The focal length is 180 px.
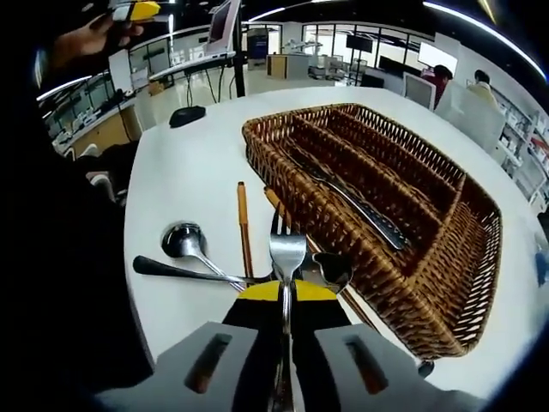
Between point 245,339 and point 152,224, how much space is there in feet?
0.63

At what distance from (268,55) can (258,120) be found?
5513mm

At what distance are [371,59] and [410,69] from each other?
131.3cm

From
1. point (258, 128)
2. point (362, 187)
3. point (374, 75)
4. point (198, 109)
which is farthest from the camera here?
point (374, 75)

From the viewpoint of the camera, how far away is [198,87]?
3.39 meters

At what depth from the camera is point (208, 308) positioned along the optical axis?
0.12 metres

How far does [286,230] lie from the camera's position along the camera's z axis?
177 mm

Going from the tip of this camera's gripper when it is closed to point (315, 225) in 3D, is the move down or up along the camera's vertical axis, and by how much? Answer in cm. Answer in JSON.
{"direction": "up", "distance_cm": 3.4}

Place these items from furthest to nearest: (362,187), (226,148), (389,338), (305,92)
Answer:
(305,92), (226,148), (362,187), (389,338)

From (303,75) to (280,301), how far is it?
5455mm

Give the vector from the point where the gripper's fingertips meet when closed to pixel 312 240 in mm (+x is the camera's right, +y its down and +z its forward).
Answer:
(15, -18, 39)

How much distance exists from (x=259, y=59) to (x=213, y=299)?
6.67 metres

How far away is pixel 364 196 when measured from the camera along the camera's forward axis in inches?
7.84

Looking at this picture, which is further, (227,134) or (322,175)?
(227,134)

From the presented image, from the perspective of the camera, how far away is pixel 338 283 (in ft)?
0.40

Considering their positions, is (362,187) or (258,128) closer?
(362,187)

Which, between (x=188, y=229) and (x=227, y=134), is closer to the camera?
(x=188, y=229)

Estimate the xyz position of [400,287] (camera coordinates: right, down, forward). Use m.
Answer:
(0.075, 0.056, 0.090)

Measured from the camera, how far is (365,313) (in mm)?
119

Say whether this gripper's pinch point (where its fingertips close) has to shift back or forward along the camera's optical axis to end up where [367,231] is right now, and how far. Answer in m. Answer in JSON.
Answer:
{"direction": "forward", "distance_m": 0.041}

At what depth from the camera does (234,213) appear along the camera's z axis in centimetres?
19.2

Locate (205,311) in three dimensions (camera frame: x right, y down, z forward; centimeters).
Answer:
(-6.5, 9.2, 12.0)

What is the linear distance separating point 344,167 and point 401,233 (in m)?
0.11

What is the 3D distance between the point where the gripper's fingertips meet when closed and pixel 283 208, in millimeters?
81

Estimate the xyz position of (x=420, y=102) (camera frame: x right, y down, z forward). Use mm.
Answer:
(1421, -1019, 1279)

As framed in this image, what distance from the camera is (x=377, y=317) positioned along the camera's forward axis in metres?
0.12

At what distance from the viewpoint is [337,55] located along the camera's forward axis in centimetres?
403.5
